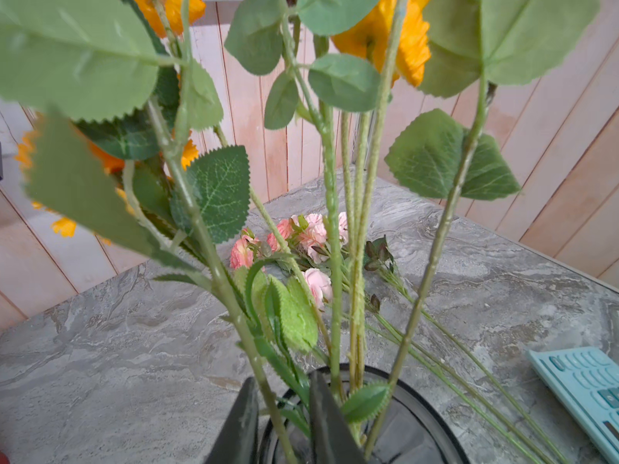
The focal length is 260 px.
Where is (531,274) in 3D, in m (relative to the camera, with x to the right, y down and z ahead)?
(0.394, 0.072, 0.508)

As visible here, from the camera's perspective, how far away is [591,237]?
557mm

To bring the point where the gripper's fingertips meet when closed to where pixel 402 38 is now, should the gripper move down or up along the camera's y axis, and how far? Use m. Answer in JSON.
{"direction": "up", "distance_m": 0.120}

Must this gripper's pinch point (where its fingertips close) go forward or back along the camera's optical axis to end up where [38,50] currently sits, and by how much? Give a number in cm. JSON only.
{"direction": "back", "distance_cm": 4.6}

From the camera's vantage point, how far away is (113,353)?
1.121 feet

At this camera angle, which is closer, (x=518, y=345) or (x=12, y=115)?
(x=12, y=115)

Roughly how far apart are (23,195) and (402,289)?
569mm

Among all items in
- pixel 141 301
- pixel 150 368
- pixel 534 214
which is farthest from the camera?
pixel 534 214

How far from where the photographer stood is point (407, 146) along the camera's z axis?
0.154 m

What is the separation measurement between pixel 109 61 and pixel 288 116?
0.074 metres

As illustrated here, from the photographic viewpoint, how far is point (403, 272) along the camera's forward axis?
0.491 meters

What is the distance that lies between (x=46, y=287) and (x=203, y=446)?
344mm

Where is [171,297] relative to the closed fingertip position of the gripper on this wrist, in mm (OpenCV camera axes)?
(-223, 52, 320)

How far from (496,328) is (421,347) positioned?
0.128 m

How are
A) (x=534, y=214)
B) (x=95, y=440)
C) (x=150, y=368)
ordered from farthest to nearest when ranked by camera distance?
1. (x=534, y=214)
2. (x=150, y=368)
3. (x=95, y=440)

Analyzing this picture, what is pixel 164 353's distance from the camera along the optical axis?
349mm

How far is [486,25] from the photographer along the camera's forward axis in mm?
108

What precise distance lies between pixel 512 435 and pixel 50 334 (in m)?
0.632

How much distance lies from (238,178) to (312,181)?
59.8cm

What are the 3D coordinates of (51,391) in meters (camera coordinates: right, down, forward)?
(-0.336, 0.195, 0.300)

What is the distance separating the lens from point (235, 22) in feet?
0.378

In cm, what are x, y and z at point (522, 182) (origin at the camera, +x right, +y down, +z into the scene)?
(44.1, -9.6, 59.5)

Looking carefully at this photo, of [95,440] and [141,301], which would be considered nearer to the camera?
[95,440]

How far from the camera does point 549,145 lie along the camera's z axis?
549mm

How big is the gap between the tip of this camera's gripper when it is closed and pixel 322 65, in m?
0.113

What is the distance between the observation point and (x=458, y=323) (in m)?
0.423

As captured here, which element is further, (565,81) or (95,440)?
(565,81)
